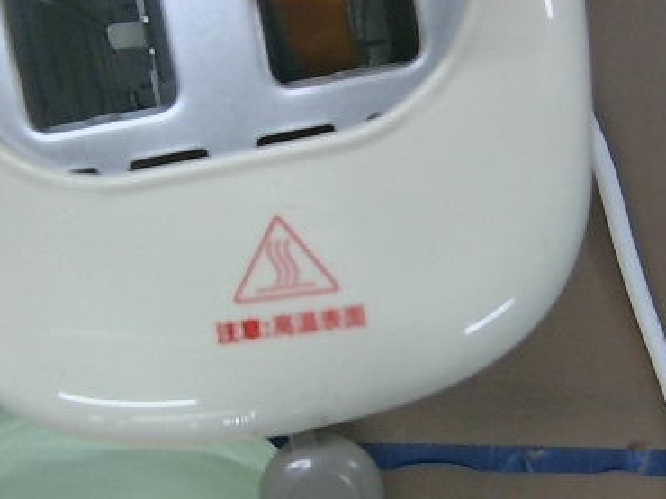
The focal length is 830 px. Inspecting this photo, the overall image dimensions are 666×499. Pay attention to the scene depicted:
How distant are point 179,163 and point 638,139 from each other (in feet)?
0.66

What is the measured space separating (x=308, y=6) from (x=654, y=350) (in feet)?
0.67

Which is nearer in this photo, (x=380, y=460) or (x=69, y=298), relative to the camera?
(x=69, y=298)

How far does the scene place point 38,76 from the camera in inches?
6.04

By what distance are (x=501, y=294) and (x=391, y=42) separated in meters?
0.05

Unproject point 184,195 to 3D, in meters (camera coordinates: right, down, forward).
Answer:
(-0.025, -0.009, 0.142)

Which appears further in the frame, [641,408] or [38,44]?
[641,408]

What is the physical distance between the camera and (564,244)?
0.481ft

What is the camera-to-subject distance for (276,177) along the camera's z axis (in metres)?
0.14

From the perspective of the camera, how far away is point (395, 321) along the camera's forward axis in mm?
143

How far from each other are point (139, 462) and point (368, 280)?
0.609ft

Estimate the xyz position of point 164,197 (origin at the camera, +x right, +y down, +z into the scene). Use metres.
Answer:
(-0.029, -0.009, 0.143)

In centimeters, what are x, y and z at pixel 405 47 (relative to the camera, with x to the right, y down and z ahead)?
(1.3, -3.5, 14.7)

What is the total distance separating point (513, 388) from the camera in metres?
0.30

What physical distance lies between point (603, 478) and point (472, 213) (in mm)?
196

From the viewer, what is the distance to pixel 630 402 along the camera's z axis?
11.71 inches

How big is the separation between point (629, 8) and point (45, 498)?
0.27 meters

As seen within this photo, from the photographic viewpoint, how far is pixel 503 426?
0.979ft

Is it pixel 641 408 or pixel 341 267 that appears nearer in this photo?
pixel 341 267

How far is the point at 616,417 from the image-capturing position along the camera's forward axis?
11.72 inches

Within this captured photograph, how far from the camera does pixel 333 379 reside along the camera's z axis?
14.4 centimetres
